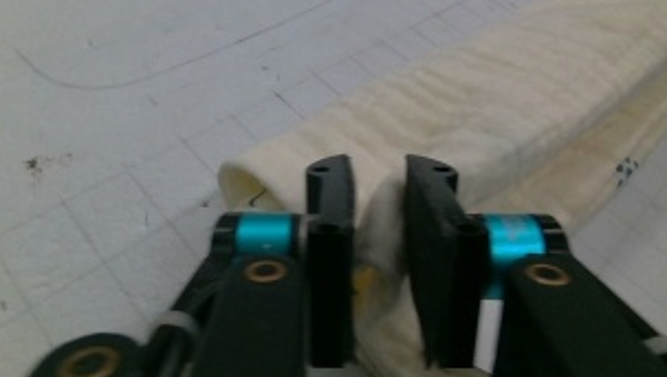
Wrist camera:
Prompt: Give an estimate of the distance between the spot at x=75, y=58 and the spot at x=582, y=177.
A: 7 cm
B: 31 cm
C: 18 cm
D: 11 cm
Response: C

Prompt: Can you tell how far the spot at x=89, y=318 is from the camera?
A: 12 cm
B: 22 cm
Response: A

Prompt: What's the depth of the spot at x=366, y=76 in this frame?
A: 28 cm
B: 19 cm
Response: B

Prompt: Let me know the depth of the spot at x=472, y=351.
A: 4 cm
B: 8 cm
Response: B

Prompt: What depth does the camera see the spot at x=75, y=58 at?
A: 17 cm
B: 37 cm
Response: A

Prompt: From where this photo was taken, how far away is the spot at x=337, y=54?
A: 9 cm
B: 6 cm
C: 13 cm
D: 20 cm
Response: D

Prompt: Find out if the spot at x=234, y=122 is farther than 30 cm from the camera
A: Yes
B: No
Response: B

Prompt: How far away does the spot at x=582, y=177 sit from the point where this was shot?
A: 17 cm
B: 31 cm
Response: A

